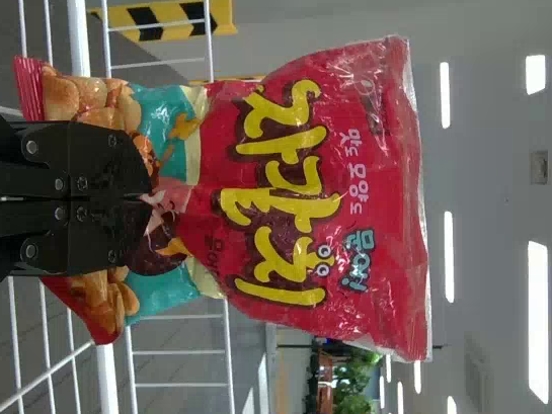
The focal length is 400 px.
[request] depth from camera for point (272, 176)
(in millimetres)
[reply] 188 millimetres
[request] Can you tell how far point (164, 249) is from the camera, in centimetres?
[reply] 20.8 centimetres
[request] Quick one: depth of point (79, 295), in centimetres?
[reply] 20.5 centimetres
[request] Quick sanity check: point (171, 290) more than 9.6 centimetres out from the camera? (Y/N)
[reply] Y
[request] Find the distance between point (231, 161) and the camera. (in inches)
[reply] 7.5 inches
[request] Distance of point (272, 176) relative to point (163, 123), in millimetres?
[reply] 62 millimetres
